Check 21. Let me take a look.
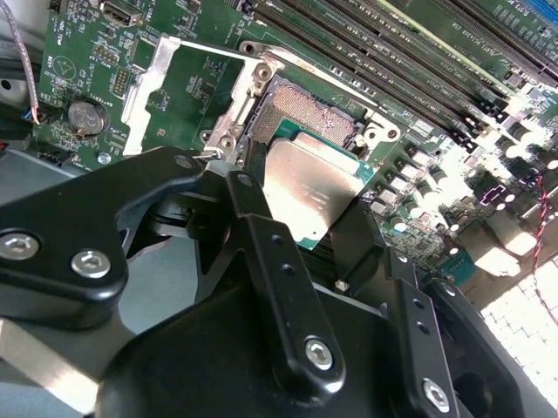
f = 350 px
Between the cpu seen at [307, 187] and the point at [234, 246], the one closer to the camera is the point at [234, 246].
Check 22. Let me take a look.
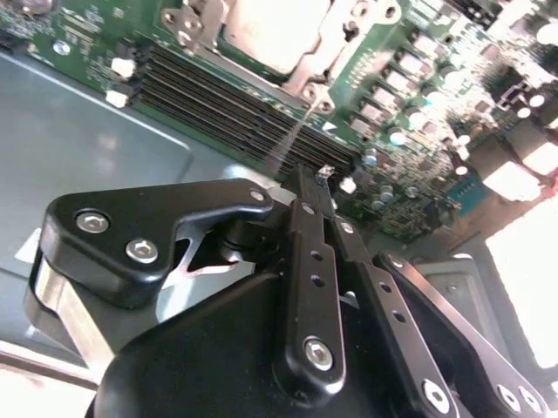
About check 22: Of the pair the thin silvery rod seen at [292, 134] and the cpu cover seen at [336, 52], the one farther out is the thin silvery rod.
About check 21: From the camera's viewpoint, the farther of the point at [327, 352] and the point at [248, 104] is the point at [248, 104].
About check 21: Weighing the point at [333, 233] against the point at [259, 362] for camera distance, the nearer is the point at [259, 362].
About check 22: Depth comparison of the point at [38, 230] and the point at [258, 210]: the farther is the point at [38, 230].
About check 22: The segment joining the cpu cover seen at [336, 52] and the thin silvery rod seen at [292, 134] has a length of 2.2 in.
